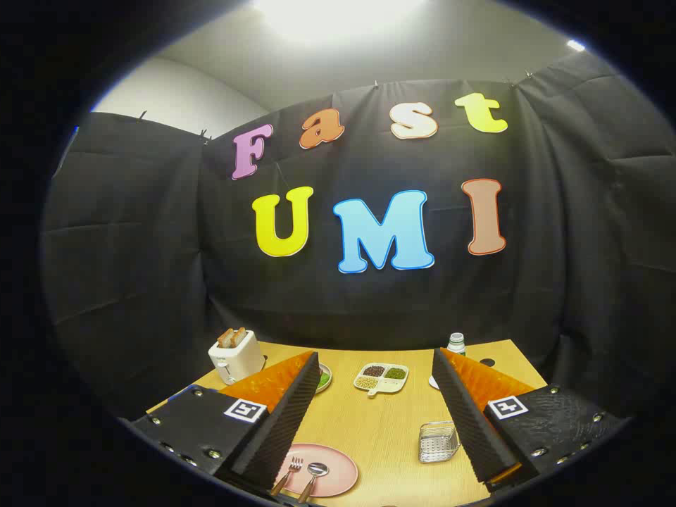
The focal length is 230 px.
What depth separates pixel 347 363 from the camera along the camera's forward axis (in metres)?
0.730

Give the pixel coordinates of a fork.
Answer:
(292,467)

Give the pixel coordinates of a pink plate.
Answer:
(339,465)

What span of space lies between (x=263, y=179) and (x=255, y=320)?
69.1 centimetres

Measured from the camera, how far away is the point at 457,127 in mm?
639

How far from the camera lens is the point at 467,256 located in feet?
2.233

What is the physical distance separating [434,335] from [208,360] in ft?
3.593

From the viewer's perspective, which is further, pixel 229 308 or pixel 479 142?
pixel 229 308

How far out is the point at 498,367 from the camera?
1.617 feet

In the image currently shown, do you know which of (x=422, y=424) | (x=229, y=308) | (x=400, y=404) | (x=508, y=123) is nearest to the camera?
(x=422, y=424)

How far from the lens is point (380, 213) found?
75.3cm

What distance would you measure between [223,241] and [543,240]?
4.326 ft

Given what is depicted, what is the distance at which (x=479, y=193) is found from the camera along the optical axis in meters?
0.645

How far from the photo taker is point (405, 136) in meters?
0.703

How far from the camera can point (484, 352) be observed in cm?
60.3

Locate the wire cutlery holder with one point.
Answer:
(438, 442)

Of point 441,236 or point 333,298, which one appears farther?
point 333,298

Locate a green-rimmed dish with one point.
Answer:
[324,378]

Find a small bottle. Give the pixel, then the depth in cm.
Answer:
(456, 343), 47.9 cm

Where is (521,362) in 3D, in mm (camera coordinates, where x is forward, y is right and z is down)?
(467, 573, 415)

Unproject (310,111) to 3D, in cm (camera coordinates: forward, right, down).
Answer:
(80.7, -15.9, -71.2)

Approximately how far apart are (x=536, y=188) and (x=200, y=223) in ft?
4.900

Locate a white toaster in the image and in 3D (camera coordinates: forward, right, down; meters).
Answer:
(236, 355), at (0.559, -0.319, 0.338)
